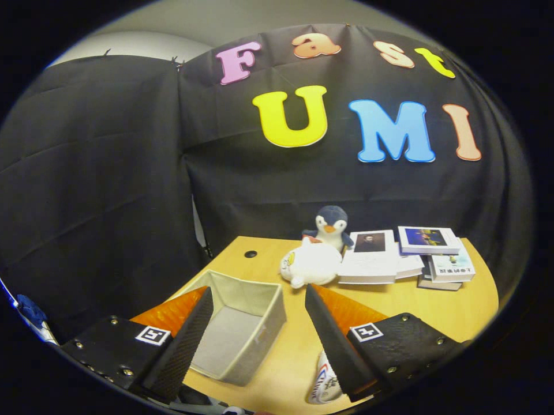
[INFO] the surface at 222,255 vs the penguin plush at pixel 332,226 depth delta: 20.7 cm.
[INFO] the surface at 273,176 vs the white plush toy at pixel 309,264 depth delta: 35.7 cm.
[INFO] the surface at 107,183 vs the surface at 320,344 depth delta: 22.6 cm.
